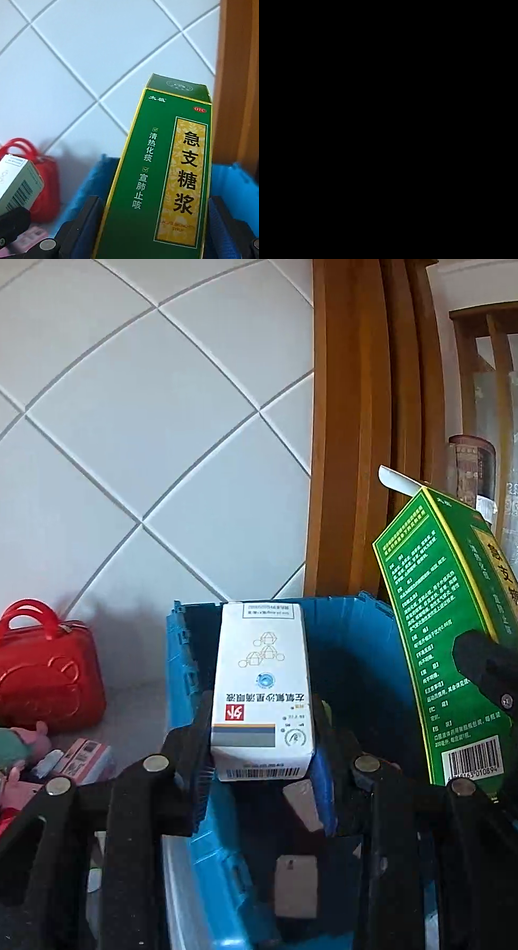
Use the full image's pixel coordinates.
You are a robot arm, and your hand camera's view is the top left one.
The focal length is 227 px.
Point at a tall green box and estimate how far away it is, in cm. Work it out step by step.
Position in the image: (156, 213)
Edge pixels: (108, 197), (206, 223)
Apparent size = √((206 - 108)² + (223 - 197)²) = 101 px
True size ≈ 5.2 cm
Distance = focal length · true size / apparent size = 227 · 5.2 / 101 = 11.7 cm
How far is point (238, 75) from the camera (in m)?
0.767
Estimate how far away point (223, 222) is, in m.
0.091
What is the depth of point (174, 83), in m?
0.173
